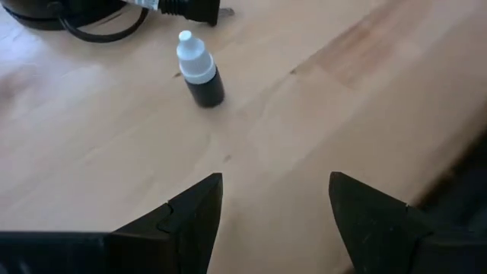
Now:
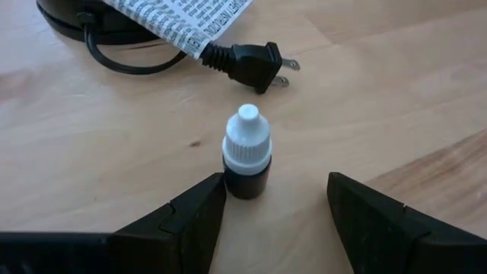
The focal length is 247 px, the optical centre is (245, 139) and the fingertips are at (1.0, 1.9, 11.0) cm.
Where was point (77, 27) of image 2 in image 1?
[50, 18]
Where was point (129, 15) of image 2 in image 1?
out of view
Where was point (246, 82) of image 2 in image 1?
[199, 19]
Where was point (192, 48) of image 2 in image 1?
[150, 2]
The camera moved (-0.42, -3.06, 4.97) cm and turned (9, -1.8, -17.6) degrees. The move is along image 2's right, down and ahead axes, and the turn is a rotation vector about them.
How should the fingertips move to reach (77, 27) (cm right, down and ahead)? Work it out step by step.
Match in image 1: (50, 18)
Lens distortion: small
Without the rotation = (50, 18) rotated by (-9, 1.8, 17.6) degrees = (111, 19)
Parallax in x = 111 - 77 = 34 px
Pixels from centre = 111 - 245 = -134 px
Depth = (focal length * move right - pixels from centre * move ahead) / parallax = (247 * (-0.42) - (-134) * 4.97) / 34 = (-103.74 - (-665.98)) / 34 = 562.24 / 34 = 16.5 cm
Right of the camera ~ -11.4 cm
Down from the camera ~ -7.6 cm
Offset = (right, down, depth) - fingertips = (-11.4, -7.6, 16.5) - (1.0, 1.9, 11.0) = (-12.4, -9.5, 5.5) cm
Between the fingers? no
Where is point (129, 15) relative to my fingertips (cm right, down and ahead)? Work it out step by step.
Match in image 1: out of view, so can't triangulate
Depth by eye ~ 11.6 cm
Right of the camera = (x - centre x) * depth / focal length = (129 - 245) * 11.6 / 247 = -5.4 cm
Down from the camera = (y - centre y) * depth / focal length = (15 - 139) * 11.6 / 247 = -5.8 cm
Offset = (right, down, depth) - fingertips = (-5.4, -5.8, 11.6) - (1.0, 1.9, 11.0) = (-6.4, -7.7, 0.6) cm
Between the fingers? no
